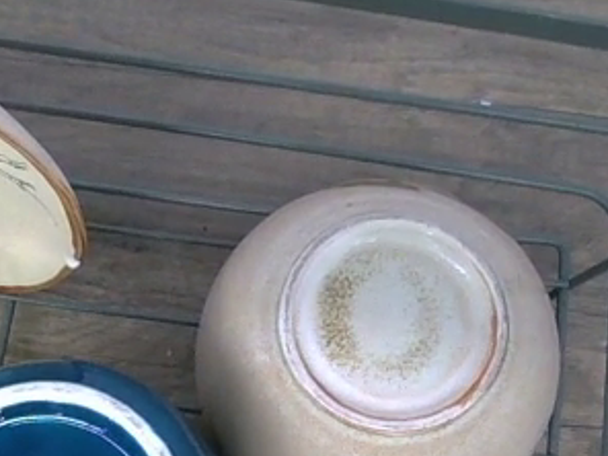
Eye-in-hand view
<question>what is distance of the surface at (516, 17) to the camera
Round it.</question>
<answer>0.21 metres</answer>
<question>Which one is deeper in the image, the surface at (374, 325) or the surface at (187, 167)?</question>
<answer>the surface at (187, 167)</answer>
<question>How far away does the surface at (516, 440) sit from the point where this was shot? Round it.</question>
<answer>0.22 metres</answer>
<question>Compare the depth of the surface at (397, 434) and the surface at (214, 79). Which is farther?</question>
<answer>the surface at (214, 79)</answer>
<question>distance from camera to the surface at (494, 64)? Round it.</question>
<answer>0.34 metres</answer>
